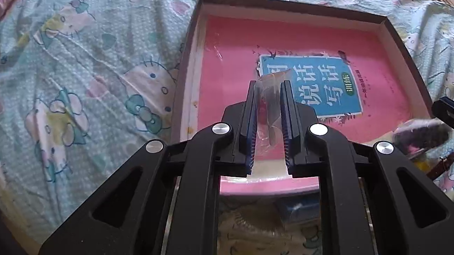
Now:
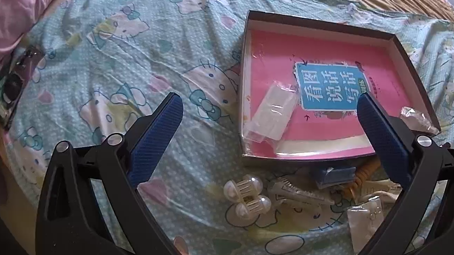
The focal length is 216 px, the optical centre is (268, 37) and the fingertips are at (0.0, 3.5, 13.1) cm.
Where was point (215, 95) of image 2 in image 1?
[156, 101]
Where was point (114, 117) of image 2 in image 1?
[53, 127]
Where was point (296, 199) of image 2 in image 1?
[252, 239]
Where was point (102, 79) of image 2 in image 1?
[44, 83]
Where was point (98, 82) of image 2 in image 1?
[41, 87]
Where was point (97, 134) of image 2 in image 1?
[38, 147]
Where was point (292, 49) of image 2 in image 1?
[257, 37]
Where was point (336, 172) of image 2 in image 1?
[305, 209]
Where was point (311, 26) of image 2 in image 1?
[283, 8]
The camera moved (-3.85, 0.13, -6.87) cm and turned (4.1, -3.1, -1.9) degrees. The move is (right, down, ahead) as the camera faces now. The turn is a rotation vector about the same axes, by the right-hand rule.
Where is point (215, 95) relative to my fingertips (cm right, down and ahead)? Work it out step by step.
Same point in image 1: (156, 101)
Lens distortion: too large to triangulate
Depth ≈ 26.1 cm
Right of the camera ≈ -6.6 cm
Down from the camera ≈ 7.4 cm
From the fingertips = (right, down, depth) − fingertips = (-6.6, 7.4, 26.1) − (0.0, 3.5, 13.1) = (-6.6, 3.9, 13.0) cm
If I closed now, would that point be between the fingertips? no
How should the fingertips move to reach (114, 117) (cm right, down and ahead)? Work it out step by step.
Same point in image 1: (53, 127)
Lens distortion: too large to triangulate
Depth ≈ 19.5 cm
Right of the camera ≈ -18.3 cm
Down from the camera ≈ 9.5 cm
From the fingertips = (right, down, depth) − fingertips = (-18.3, 9.5, 19.5) − (0.0, 3.5, 13.1) = (-18.3, 6.0, 6.4) cm
If I closed now, would that point be between the fingertips? no
